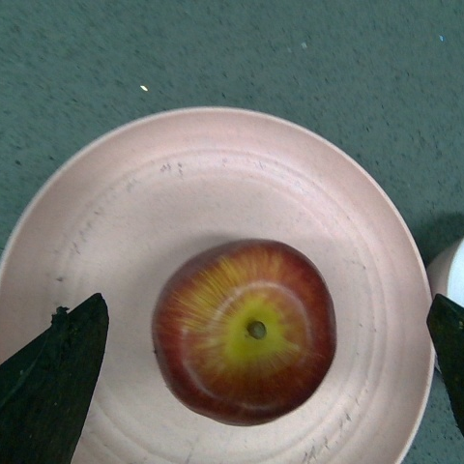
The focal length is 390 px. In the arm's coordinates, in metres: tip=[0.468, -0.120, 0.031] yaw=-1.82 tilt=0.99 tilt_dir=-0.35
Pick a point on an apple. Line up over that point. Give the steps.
Apple: at (245, 326)
Spot straight below the gripper: (235, 342)
Gap right in the picture ≈ 0.004 m
Gap up in the picture ≈ 0.006 m
Picture right, in the arm's axes = (cos(yaw), sin(yaw)) = (cos(-1.82), sin(-1.82)) = (-0.247, -0.969)
Picture up, in the arm's axes = (-sin(yaw), cos(yaw)) = (0.969, -0.247)
Move = gap right * picture right + gap up * picture up = 0.004 * (-0.247, -0.969) + 0.006 * (0.969, -0.247) = (0.005, -0.005) m
Target = tip + move = (0.468, -0.120) + (0.005, -0.005) = (0.473, -0.125) m
Length of the move = sqrt(0.005^2 + (-0.005)^2) = 0.007 m
Lined up before the move (within 0.02 m)? 0.007 < 0.02, so yes
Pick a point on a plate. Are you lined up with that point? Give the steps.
Plate: at (181, 183)
Spot straight below the gripper: (235, 342)
Gap right in the picture ≈ -0.023 m
Gap up in the picture ≈ 0.100 m
Picture right, in the arm's axes = (cos(yaw), sin(yaw)) = (cos(-1.82), sin(-1.82)) = (-0.247, -0.969)
Picture up, in the arm's axes = (-sin(yaw), cos(yaw)) = (0.969, -0.247)
Move = gap right * picture right + gap up * picture up = -0.023 * (-0.247, -0.969) + 0.100 * (0.969, -0.247) = (0.103, -0.002) m
Target = tip + move = (0.468, -0.120) + (0.103, -0.002) = (0.571, -0.122) m
Length of the move = sqrt(0.103^2 + (-0.002)^2) = 0.103 m
Lined up (within 0.02 m)? 0.103 >= 0.02, so no
